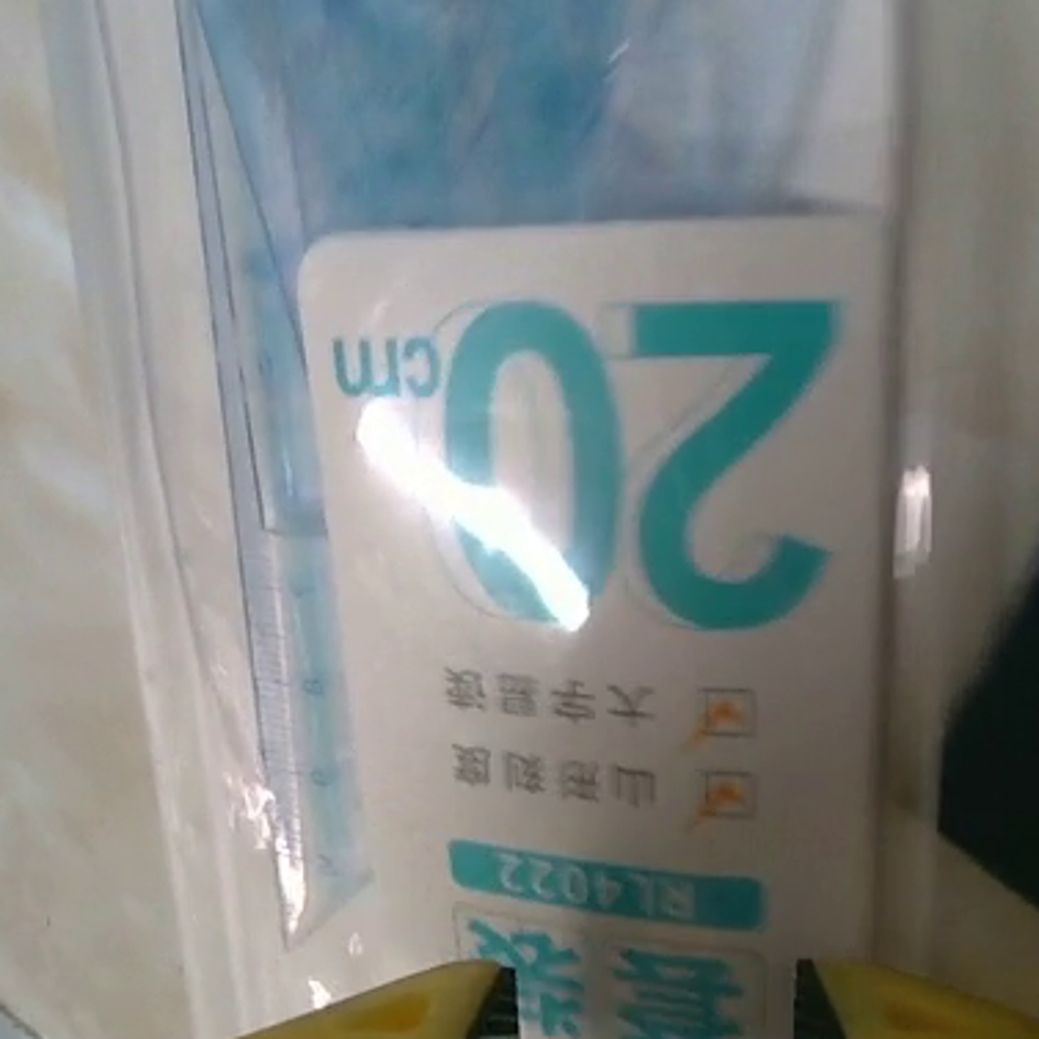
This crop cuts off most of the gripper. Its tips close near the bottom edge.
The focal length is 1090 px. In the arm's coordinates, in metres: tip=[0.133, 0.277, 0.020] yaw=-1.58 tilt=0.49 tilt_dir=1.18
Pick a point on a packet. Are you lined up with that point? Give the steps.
Packet: at (596, 734)
Spot straight below the gripper: (687, 978)
Offset right in the image ≈ -0.008 m
Offset up in the image ≈ 0.023 m
Image right, in the arm's axes = (cos(yaw), sin(yaw)) = (cos(-1.58), sin(-1.58)) = (-0.009, -1.000)
Image up, in the arm's axes = (-sin(yaw), cos(yaw)) = (1.000, -0.009)
Move = offset right * image right + offset up * image up = -0.008 * (-0.009, -1.000) + 0.023 * (1.000, -0.009) = (0.023, 0.008) m
New position = tip + move = (0.133, 0.277) + (0.023, 0.008) = (0.156, 0.285) m
Length of the move = sqrt(0.023^2 + 0.008^2) = 0.024 m
Lined up (within 0.02 m)? 0.024 >= 0.02, so no
